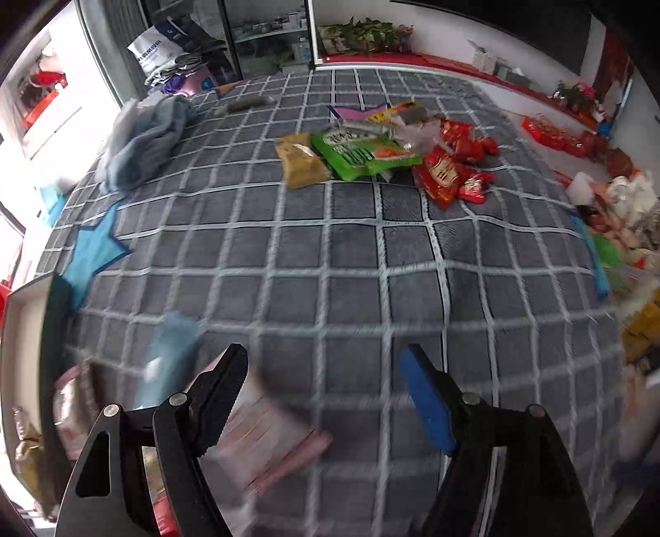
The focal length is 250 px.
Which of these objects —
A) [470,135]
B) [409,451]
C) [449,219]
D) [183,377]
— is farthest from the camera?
[470,135]

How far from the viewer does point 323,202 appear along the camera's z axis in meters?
0.185

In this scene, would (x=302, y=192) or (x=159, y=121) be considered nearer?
(x=302, y=192)

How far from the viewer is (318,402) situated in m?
0.128

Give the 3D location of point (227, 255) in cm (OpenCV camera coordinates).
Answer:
(-7.0, -1.8, 17.2)

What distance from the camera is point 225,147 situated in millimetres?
235

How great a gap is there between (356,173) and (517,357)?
0.174 m

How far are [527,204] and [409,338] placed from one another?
17.9cm

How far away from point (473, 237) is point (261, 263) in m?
0.155

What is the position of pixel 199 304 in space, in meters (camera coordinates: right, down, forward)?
(-0.085, 0.016, 0.157)

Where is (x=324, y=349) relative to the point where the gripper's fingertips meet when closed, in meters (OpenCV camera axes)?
(0.000, 0.004, 0.010)

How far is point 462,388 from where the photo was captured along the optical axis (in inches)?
4.86

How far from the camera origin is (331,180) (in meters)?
0.195

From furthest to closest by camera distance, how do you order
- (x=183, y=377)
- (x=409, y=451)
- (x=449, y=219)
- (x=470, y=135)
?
(x=470, y=135)
(x=449, y=219)
(x=183, y=377)
(x=409, y=451)

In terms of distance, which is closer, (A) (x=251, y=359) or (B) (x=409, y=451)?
(B) (x=409, y=451)

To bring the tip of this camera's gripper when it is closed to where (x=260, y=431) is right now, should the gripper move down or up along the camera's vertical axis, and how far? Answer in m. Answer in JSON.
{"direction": "down", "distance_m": 0.047}

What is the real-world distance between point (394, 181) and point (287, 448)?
0.667ft

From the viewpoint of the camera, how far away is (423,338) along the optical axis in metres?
0.138

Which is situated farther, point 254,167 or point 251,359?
point 254,167

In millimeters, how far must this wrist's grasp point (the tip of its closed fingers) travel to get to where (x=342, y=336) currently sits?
17

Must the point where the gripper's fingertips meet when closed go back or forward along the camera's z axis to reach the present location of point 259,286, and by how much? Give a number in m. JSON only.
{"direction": "forward", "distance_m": 0.029}

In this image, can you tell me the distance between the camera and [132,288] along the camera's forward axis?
0.166 m

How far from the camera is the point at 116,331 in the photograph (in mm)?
151

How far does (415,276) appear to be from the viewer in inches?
6.10

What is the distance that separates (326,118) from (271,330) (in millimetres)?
237

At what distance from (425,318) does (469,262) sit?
55 millimetres

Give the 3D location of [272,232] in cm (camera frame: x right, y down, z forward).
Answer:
(-3.7, -3.4, 17.7)
